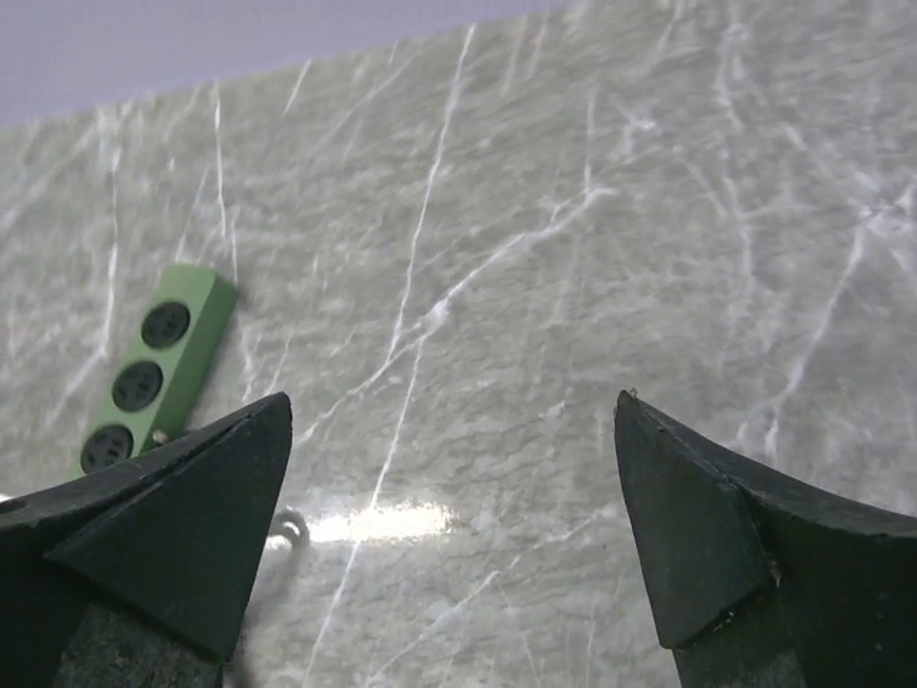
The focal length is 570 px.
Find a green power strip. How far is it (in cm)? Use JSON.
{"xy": [151, 397], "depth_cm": 36.6}
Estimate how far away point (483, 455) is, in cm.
34.3
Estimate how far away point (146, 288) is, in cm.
44.1
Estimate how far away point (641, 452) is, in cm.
12.6
